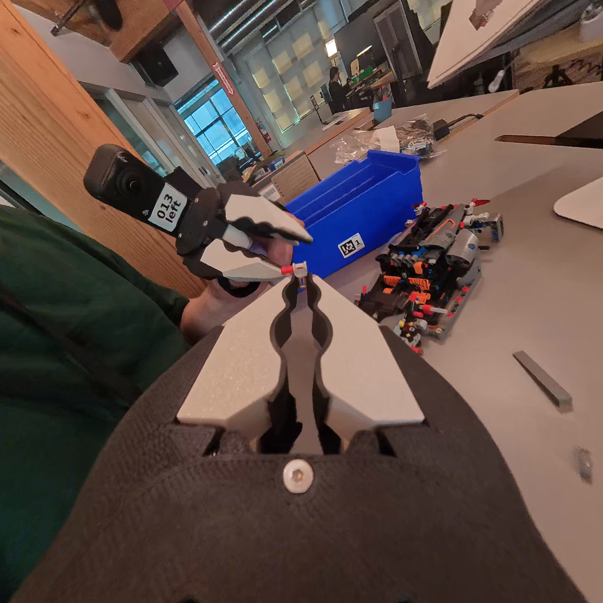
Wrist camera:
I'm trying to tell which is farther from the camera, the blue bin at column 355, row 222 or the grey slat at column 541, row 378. the blue bin
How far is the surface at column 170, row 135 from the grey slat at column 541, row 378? ~223.0 in
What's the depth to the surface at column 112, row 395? ~10.0 in
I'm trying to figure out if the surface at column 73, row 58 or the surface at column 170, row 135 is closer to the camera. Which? the surface at column 73, row 58
